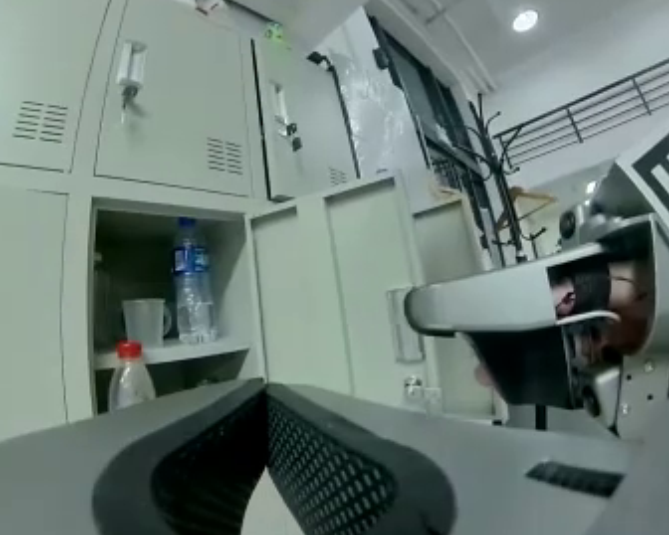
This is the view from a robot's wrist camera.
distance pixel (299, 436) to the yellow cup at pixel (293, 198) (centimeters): yellow cup not visible
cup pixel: (148, 319)
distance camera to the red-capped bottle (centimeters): 31.8
